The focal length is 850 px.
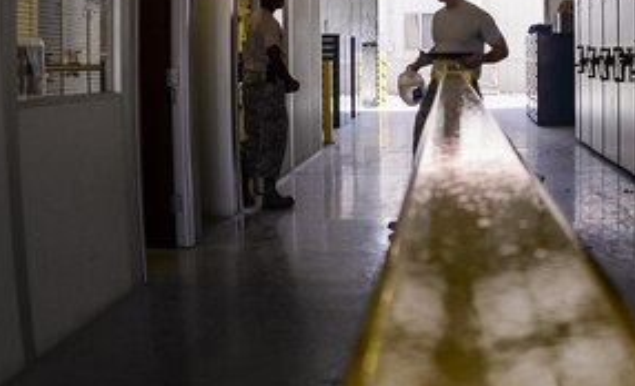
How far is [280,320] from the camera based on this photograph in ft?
12.2

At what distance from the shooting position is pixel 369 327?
2.11 feet

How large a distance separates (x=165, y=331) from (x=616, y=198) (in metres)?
3.69

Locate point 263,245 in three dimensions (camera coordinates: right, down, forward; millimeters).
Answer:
(-300, 299, 5193)

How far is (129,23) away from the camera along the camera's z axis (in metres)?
4.06

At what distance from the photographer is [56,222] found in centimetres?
351

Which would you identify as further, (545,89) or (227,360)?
(545,89)

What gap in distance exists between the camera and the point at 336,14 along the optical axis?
17.9m

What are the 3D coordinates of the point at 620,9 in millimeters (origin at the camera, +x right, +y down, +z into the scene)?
(2536, -1536, 6782)

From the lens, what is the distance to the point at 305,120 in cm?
878

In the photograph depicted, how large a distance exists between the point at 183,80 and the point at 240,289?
137 cm

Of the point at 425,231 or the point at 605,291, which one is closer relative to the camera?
the point at 605,291

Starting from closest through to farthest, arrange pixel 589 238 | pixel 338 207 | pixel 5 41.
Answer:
pixel 5 41 < pixel 589 238 < pixel 338 207

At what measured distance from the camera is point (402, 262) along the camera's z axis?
794 mm

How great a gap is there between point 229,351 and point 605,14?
18.1 feet

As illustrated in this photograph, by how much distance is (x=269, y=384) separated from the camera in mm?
2986

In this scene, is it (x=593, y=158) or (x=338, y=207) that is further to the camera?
(x=593, y=158)

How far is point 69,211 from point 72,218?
0.04 m

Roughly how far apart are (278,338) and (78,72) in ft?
4.85

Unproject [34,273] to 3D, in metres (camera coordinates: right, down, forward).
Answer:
(-1.00, 0.28, 3.35)

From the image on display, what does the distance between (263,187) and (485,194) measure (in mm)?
5446

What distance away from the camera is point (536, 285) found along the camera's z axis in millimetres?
726

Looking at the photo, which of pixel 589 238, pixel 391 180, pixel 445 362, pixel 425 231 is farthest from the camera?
pixel 391 180
